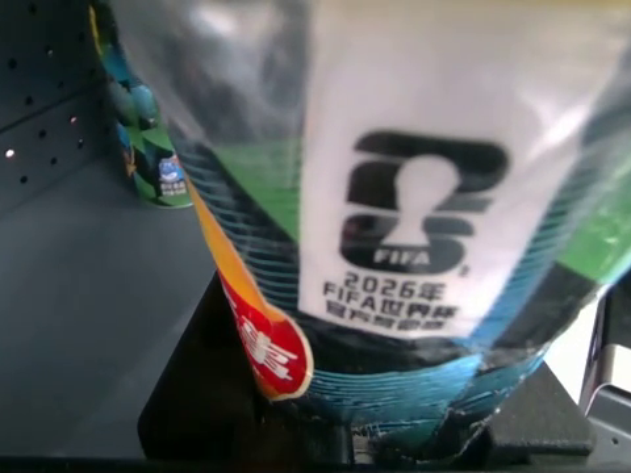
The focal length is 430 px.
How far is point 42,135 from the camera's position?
293mm

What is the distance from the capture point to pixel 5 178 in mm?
281

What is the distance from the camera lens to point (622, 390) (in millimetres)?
409

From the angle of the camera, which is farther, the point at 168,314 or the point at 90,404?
the point at 168,314

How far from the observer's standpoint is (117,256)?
28.0 centimetres

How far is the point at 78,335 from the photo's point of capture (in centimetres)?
23.9

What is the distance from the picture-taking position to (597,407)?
41.6cm

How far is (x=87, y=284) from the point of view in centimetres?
26.3

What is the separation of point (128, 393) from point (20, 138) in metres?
0.185

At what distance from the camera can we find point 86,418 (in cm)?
21.0

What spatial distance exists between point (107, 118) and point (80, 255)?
4.76 inches

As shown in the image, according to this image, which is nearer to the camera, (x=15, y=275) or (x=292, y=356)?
(x=292, y=356)

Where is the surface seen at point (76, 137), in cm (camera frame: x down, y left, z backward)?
(-7.5, 17.9, -31.7)

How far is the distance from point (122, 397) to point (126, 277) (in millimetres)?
79

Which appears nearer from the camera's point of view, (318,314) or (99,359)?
(318,314)

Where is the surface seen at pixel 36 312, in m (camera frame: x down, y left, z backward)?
(0.044, 0.163, -0.244)

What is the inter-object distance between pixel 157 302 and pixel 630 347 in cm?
46.3
